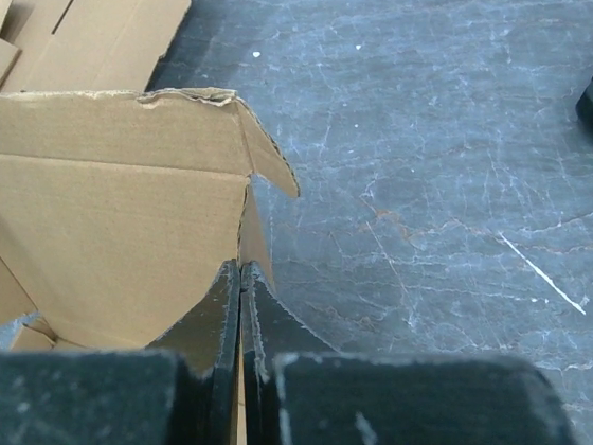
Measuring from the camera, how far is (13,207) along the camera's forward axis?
0.696ft

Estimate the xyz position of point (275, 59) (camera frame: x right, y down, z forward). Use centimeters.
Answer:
(-2.1, -15.7, 44.1)

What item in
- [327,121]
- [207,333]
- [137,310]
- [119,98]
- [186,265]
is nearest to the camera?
[207,333]

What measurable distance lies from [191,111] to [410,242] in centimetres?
22.7

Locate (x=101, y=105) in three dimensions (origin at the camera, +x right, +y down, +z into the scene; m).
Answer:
(-0.068, -0.041, 0.152)

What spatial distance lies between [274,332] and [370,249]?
0.251 m

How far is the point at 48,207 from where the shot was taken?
203 millimetres

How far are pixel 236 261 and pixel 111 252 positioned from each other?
3.77 inches

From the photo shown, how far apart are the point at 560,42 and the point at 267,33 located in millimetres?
261

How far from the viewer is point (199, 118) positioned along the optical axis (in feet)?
0.468

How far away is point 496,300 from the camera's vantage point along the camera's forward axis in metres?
0.308

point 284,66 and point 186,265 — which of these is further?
point 284,66

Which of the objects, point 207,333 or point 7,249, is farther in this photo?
point 7,249

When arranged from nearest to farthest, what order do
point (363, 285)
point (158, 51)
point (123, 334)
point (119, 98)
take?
point (119, 98), point (123, 334), point (363, 285), point (158, 51)

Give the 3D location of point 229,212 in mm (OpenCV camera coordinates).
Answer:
(-25, -4, 166)

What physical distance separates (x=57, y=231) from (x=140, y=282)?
0.048 m

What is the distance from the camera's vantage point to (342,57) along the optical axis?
432mm

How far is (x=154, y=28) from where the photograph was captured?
371mm

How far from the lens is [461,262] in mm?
323

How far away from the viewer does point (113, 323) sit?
25.8cm

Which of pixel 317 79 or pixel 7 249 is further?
pixel 317 79

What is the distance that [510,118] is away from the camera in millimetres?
378

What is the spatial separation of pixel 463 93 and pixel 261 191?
18.7 centimetres
